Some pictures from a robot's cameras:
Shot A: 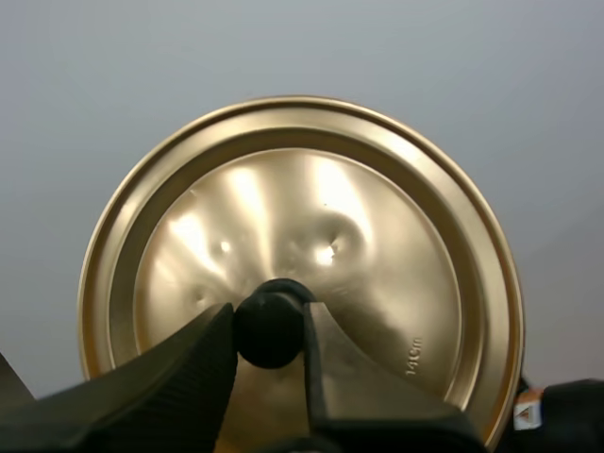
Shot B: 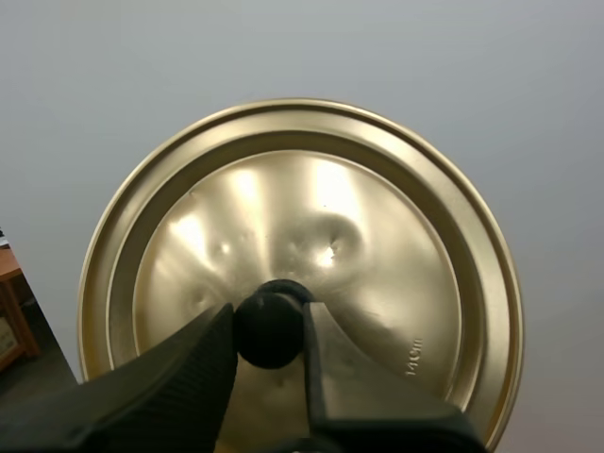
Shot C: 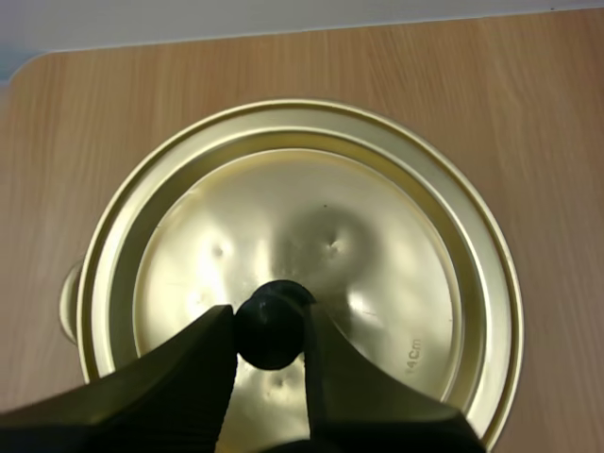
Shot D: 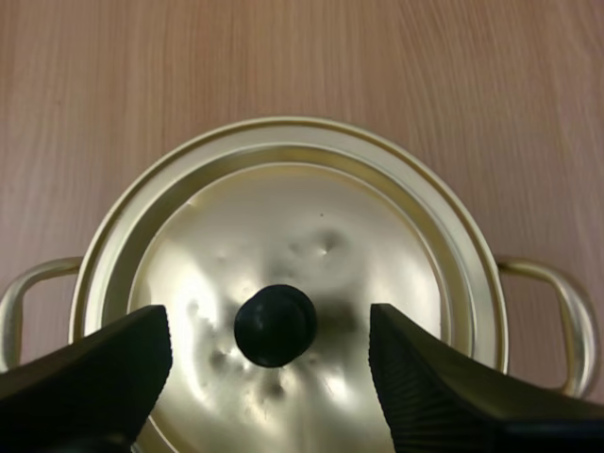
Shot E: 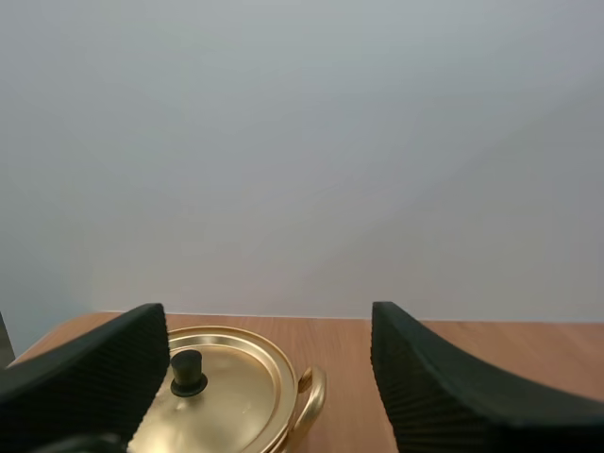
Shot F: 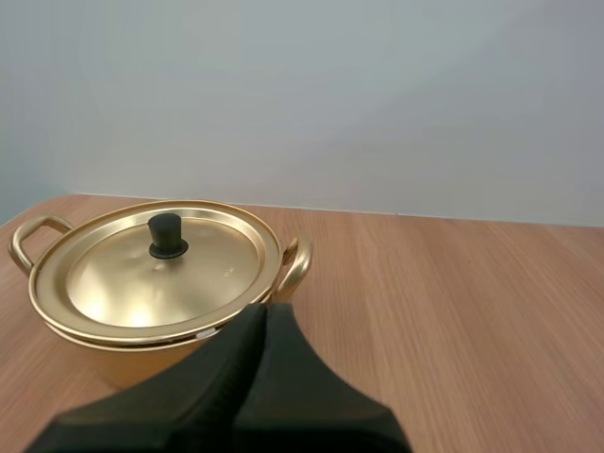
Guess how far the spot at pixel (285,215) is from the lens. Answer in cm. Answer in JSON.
{"result_cm": 48}
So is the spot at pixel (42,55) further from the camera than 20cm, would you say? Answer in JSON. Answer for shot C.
{"result": true}
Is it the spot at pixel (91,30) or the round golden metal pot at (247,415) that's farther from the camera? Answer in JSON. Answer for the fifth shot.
{"result": "spot at pixel (91,30)"}
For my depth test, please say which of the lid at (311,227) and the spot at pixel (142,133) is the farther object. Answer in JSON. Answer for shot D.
{"result": "spot at pixel (142,133)"}
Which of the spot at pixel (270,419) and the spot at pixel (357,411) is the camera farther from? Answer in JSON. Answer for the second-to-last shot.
{"result": "spot at pixel (357,411)"}
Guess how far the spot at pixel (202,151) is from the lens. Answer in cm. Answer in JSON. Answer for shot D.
{"result_cm": 16}
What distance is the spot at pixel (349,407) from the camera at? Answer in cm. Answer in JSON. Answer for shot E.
{"result_cm": 36}
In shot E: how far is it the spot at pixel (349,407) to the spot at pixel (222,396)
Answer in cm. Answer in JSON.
{"result_cm": 16}
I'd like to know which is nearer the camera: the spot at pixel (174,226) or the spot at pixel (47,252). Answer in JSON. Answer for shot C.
{"result": "spot at pixel (174,226)"}
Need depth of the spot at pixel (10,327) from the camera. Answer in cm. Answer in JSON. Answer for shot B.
{"result_cm": 200}
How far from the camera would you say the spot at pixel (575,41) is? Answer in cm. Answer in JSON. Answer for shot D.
{"result_cm": 23}
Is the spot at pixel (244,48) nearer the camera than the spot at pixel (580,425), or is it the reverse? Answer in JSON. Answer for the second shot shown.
{"result": "spot at pixel (244,48)"}
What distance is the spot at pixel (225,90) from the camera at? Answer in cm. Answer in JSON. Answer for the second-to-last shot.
{"result_cm": 42}
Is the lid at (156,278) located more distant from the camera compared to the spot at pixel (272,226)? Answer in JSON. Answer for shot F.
{"result": false}
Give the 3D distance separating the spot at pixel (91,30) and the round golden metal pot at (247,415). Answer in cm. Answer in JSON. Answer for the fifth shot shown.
{"result_cm": 43}
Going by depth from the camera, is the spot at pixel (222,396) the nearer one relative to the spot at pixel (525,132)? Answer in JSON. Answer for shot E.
{"result": true}
